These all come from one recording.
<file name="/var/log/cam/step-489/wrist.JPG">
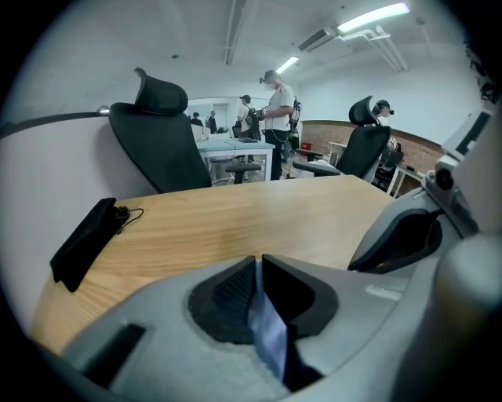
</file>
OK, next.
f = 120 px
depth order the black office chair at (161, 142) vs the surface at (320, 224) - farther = The black office chair at (161, 142).
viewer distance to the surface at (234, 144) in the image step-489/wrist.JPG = 99.1 cm.
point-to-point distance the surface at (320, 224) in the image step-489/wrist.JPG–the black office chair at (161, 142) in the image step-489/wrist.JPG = 53.4 cm.
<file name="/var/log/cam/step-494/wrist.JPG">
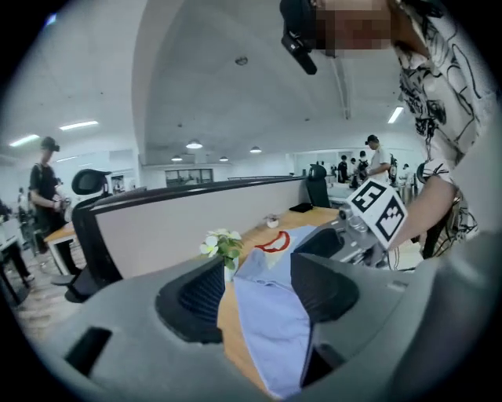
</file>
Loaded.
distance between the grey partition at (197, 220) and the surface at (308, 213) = 75.3 cm.
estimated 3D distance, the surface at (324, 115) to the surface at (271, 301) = 598.4 cm.
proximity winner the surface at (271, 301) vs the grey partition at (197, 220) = The surface at (271, 301).
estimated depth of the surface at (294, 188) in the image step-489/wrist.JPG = 25.9 cm.
